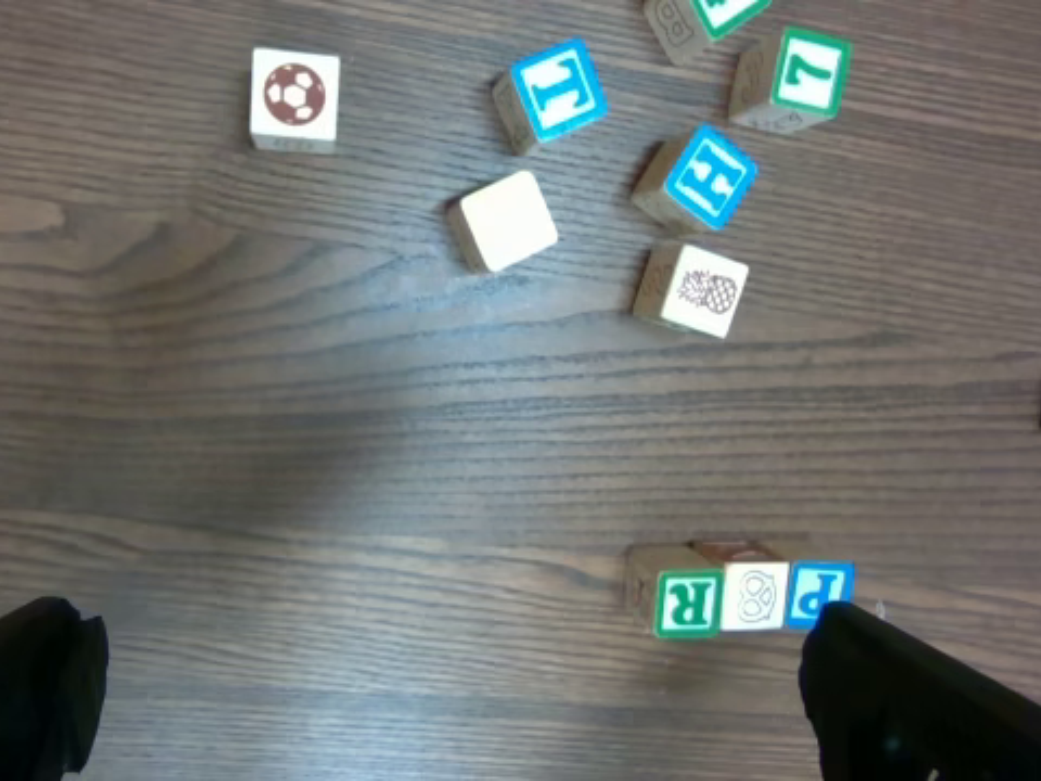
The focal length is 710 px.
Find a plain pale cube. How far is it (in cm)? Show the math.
Pixel: (499, 218)
Edges: (486, 186), (520, 261)
Size in the image = √((520 − 486)² + (261 − 186)²) = 82 px
Actual size ≈ 3.0 cm
Distance = focal length × actual size / size in the image = 710 × 3.0 / 82 = 26.0 cm
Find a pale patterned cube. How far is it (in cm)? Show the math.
Pixel: (298, 77)
Edges: (253, 98), (337, 103)
Size in the image = √((337 − 253)² + (103 − 98)²) = 84 px
Actual size ≈ 3.0 cm
Distance = focal length × actual size / size in the image = 710 × 3.0 / 84 = 25.4 cm
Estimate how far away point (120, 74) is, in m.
0.268
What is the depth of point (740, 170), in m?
0.275
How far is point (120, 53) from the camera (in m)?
0.267
